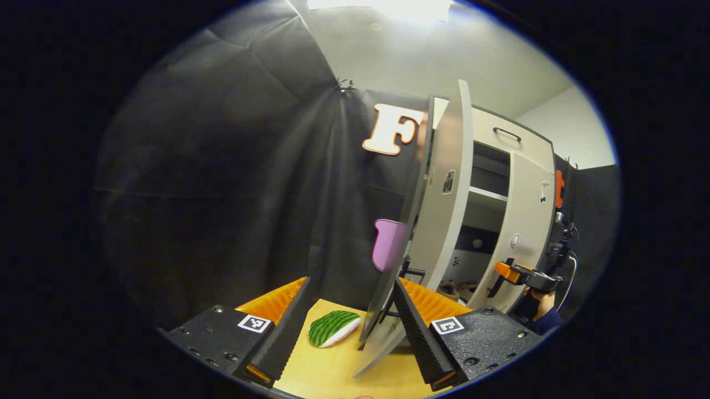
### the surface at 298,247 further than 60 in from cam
no

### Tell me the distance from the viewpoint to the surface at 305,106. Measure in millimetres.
The camera is 539 mm from the surface at 305,106.

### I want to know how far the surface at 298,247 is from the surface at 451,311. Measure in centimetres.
roughly 74.1 cm

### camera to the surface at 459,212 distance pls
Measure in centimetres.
18.3 cm or so.

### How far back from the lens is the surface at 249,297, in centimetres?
Around 44.0 cm.

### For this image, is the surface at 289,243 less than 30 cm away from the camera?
no

